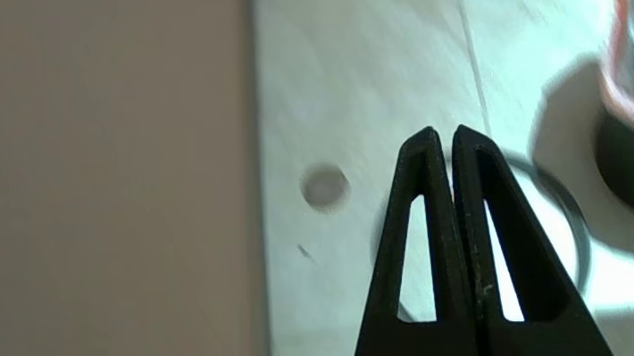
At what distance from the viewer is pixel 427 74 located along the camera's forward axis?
2.573 feet

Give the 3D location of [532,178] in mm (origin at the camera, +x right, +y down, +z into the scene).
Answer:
(270, 0, 703)

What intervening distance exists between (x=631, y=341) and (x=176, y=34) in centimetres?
59.5

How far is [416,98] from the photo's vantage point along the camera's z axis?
77.2cm

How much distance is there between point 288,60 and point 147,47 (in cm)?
27.5

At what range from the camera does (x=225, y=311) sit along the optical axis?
1.916 feet

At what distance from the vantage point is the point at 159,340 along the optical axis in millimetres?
490

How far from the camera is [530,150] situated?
2.343 feet

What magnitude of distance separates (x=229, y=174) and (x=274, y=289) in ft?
0.51

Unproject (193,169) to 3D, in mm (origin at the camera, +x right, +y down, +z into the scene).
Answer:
(-115, -8, 566)

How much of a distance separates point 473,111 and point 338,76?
192 mm

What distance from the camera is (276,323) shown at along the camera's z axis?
0.69 metres

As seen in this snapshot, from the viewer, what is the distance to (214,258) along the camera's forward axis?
22.83 inches

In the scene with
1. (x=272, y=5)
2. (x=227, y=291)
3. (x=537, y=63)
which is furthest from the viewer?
(x=272, y=5)

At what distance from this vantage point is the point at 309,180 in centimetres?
75.0

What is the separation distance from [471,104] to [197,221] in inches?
15.62

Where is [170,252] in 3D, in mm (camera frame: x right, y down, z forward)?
(-122, 62, 508)

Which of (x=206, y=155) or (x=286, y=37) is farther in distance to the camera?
(x=286, y=37)

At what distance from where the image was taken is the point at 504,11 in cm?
80.5

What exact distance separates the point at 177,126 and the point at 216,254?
130 mm

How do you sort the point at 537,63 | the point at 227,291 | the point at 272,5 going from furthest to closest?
the point at 272,5
the point at 537,63
the point at 227,291

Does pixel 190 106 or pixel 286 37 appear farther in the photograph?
pixel 286 37
